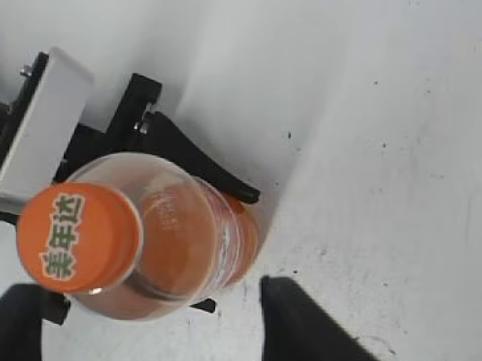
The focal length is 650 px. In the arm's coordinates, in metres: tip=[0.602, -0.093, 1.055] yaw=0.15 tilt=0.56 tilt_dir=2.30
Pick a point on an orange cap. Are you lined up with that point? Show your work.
Orange cap: pixel (79, 228)
Going straight down, the gripper lands at: (294, 253)
Offset right in the picture: about -0.030 m
Offset up in the picture: about 0.019 m
Picture right, in the arm's axes = (cos(yaw), sin(yaw)) = (cos(0.15), sin(0.15)) = (0.989, 0.149)
Picture up, in the arm's axes = (-sin(yaw), cos(yaw)) = (-0.149, 0.989)
Move = offset right * picture right + offset up * picture up = -0.030 * (0.989, 0.149) + 0.019 * (-0.149, 0.989) = (-0.033, 0.014) m
Target = tip + move = (0.602, -0.093) + (-0.033, 0.014) = (0.569, -0.079) m
Length of the move = sqrt((-0.033)^2 + 0.014^2) = 0.036 m
Lined up (within 0.02 m)? 0.036 >= 0.02, so no
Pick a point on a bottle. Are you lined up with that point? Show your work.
Bottle: pixel (134, 238)
Going straight down, the gripper lands at: (294, 253)
Offset right in the picture: about -0.020 m
Offset up in the picture: about 0.016 m
Picture right, in the arm's axes = (cos(yaw), sin(yaw)) = (cos(0.15), sin(0.15)) = (0.989, 0.149)
Picture up, in the arm's axes = (-sin(yaw), cos(yaw)) = (-0.149, 0.989)
Move = offset right * picture right + offset up * picture up = -0.020 * (0.989, 0.149) + 0.016 * (-0.149, 0.989) = (-0.022, 0.013) m
Target = tip + move = (0.602, -0.093) + (-0.022, 0.013) = (0.580, -0.080) m
Length of the move = sqrt((-0.022)^2 + 0.013^2) = 0.026 m
Lined up (within 0.02 m)? 0.026 >= 0.02, so no
